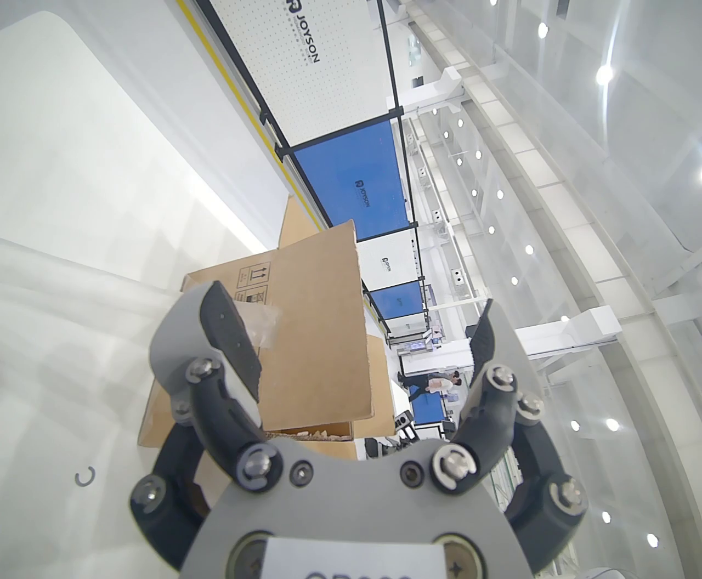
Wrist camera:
The box seen at 313,328 — depth?
Approximately 29 centimetres.

Point 412,101 is how far from the camera?
Approximately 608 centimetres.

Give an estimate of the distance between point 93,405 and the box seen at 313,328.
Approximately 24 centimetres.

Straight-line distance, point 412,101 to point 624,467?
Approximately 843 centimetres.

point 445,203 or point 334,204 nearer to camera
Point 334,204.

